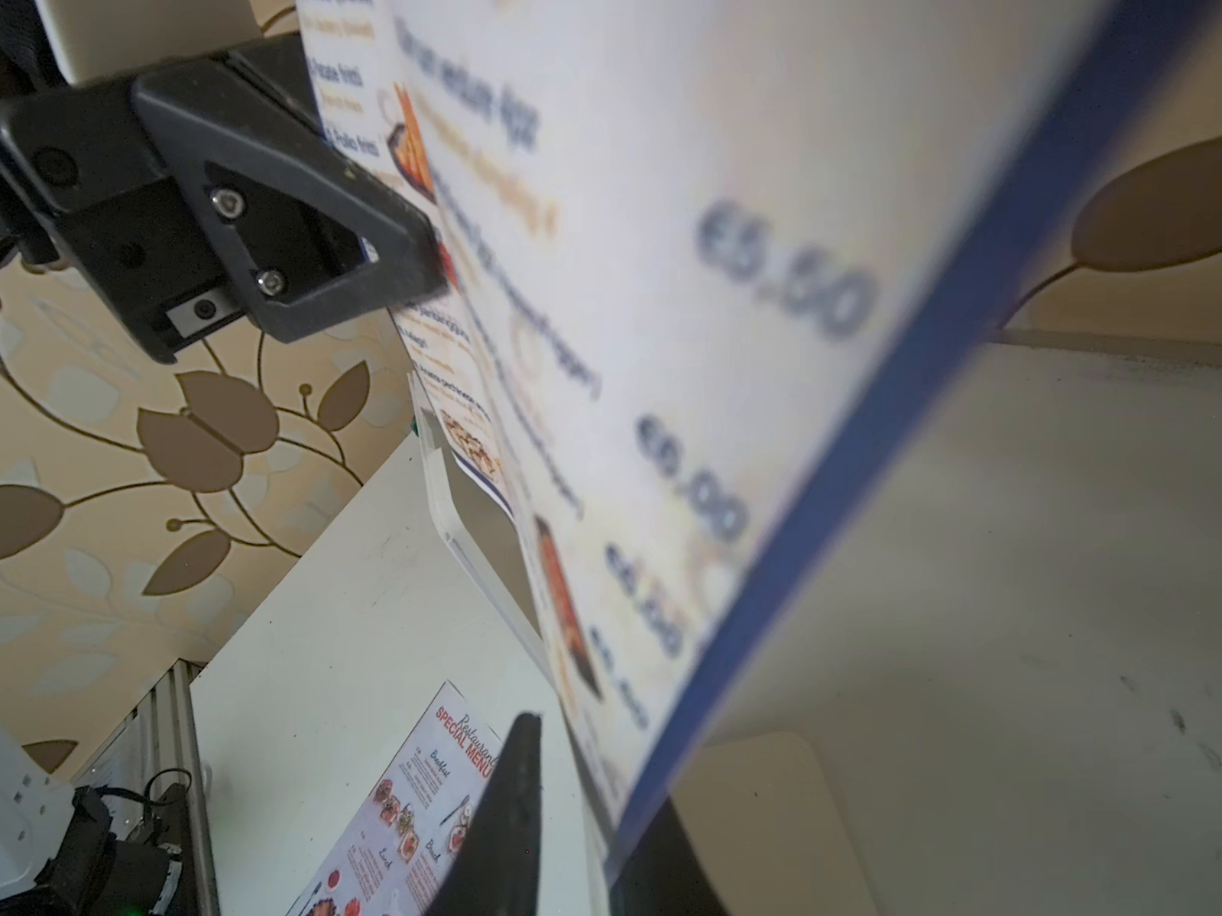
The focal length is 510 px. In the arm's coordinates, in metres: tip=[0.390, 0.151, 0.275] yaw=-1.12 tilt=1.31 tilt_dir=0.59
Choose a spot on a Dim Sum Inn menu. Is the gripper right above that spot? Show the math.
Dim Sum Inn menu: pixel (379, 876)
Going straight down, the gripper lands: below the image
Error right in the image ≈ -0.310 m
Error up in the image ≈ 0.039 m
Image right, in the arm's axes = (cos(yaw), sin(yaw)) = (cos(-1.12), sin(-1.12)) = (0.436, -0.900)
Image up, in the arm's axes = (-sin(yaw), cos(yaw)) = (0.900, 0.436)
Move = error right · image right + error up · image up = -0.310 · (0.436, -0.900) + 0.039 · (0.900, 0.436) = (-0.100, 0.296) m
New position = tip + move = (0.390, 0.151) + (-0.100, 0.296) = (0.290, 0.447) m
Length of the move = √((-0.100)² + 0.296²) = 0.312 m
Lined up (within 0.02 m)? 0.312 ≥ 0.02, so no
